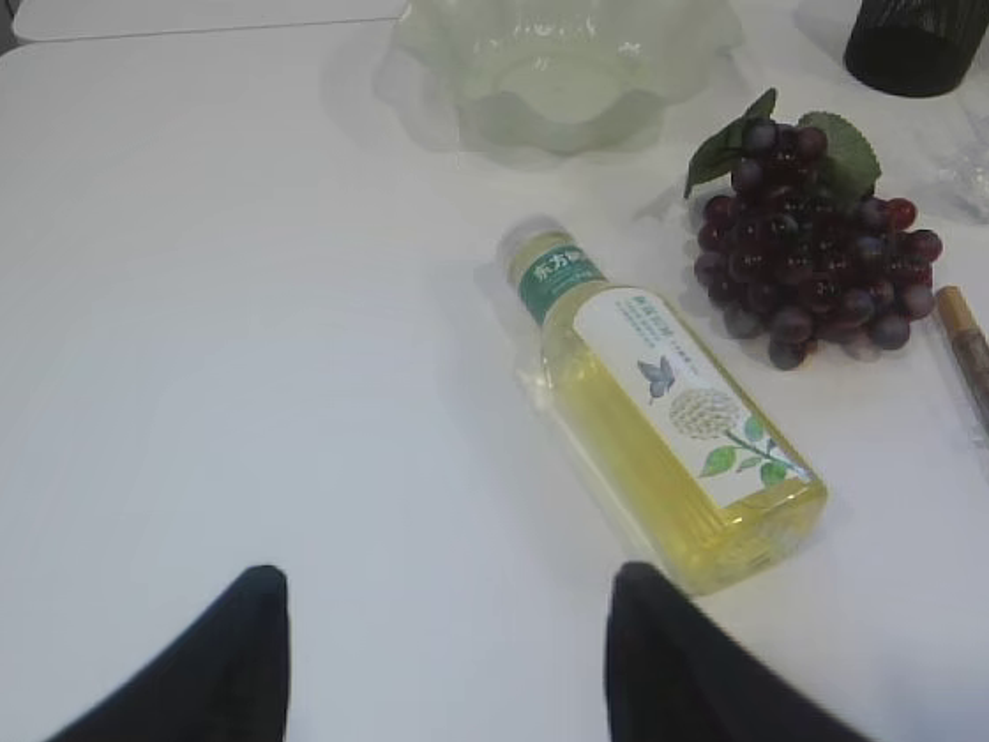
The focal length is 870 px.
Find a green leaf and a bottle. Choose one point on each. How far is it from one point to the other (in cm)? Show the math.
Green leaf: at (848, 172), depth ≈ 47.3 cm
Bottle: at (723, 495), depth ≈ 33.4 cm
Offset across the image ≈ 19.5 cm
Depth offset = 47.3 - 33.4 = 13.9 cm
Straight-line distance = √(offset across the image² + depth offset²) = √(19.5² + 13.9²) = 23.9 cm
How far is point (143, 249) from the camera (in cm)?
51.7
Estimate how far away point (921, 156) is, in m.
0.547
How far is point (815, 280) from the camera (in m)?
0.414
